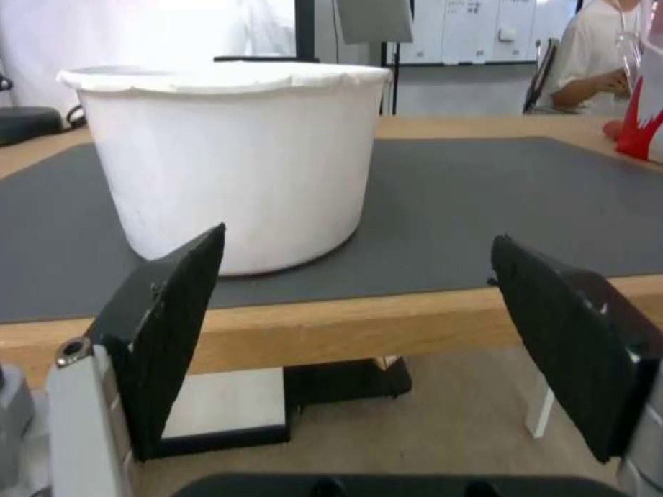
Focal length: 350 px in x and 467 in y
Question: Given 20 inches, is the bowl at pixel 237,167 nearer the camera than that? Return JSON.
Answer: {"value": true}

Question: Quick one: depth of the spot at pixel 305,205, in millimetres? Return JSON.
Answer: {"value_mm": 233}

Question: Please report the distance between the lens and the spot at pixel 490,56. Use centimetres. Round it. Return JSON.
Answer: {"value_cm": 283}

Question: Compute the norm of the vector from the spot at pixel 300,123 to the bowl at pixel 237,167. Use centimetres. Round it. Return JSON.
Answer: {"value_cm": 4}

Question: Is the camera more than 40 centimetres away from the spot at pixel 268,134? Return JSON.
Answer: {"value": false}

